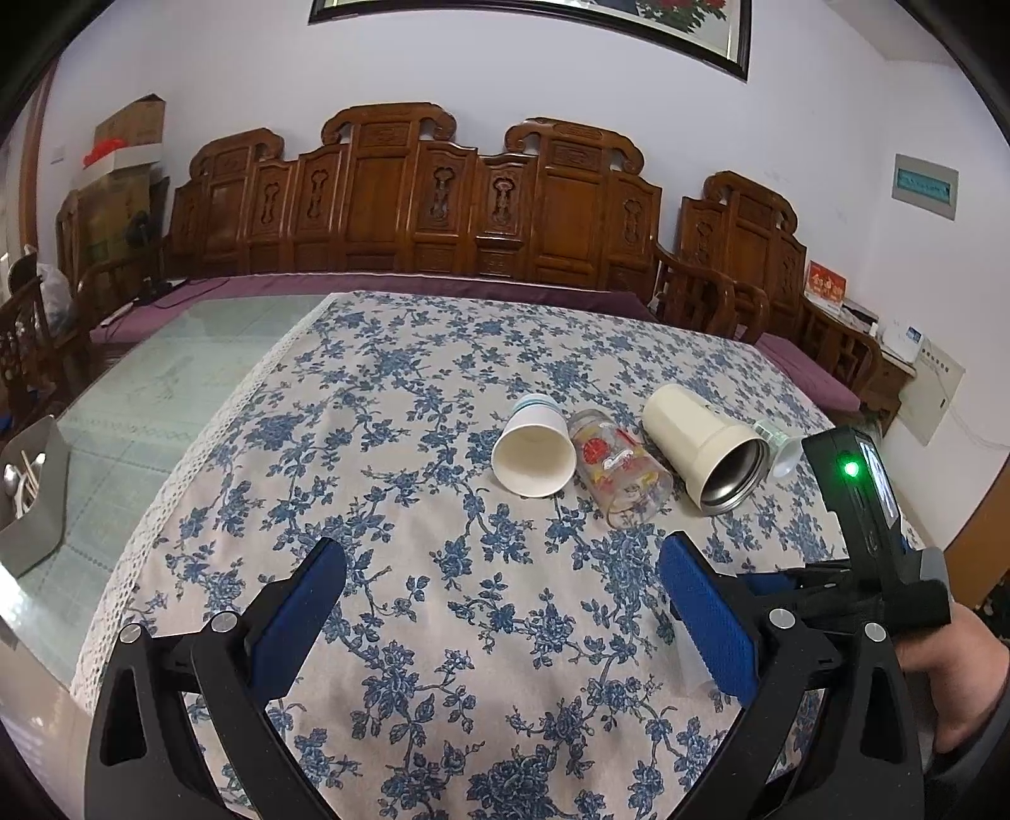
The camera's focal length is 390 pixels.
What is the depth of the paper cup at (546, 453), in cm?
32.8
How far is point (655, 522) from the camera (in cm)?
32.5
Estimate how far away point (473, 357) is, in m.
0.531
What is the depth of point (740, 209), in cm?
119.7
